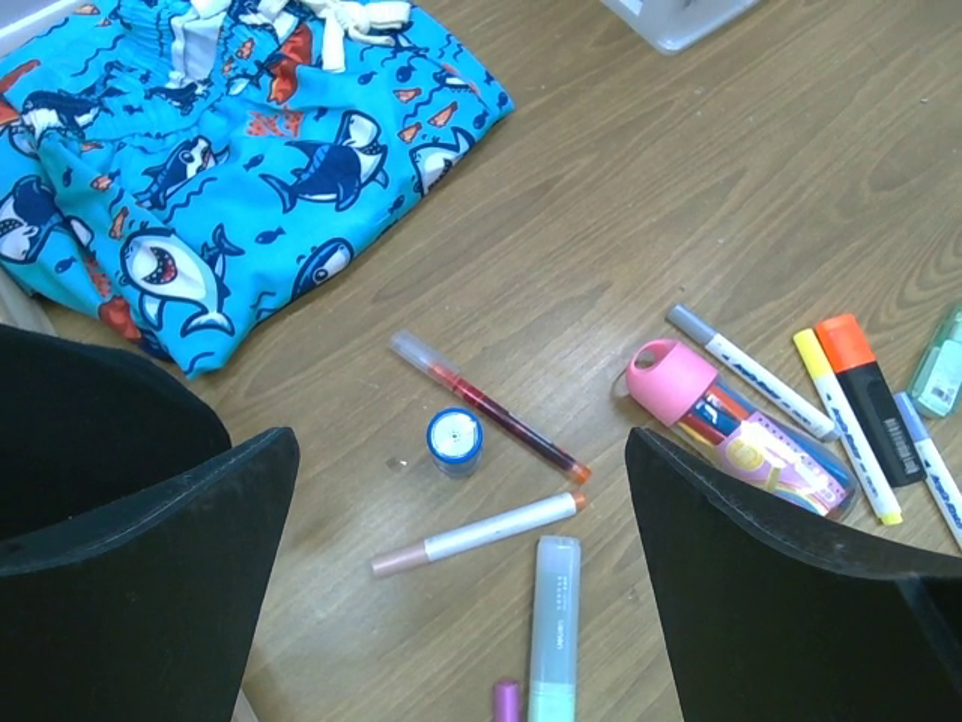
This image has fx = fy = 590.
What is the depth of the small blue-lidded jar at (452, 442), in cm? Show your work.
Physical size ≈ 2.7 cm
Edge pixels: (427, 442), (483, 442)
Size in the image = 483 - 427 = 56 px
Distance from the camera = focal length * physical size / size in the image = 590 * 2.7 / 56 = 28.4 cm
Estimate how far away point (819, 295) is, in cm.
38.2
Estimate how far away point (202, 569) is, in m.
0.102
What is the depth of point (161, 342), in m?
0.327
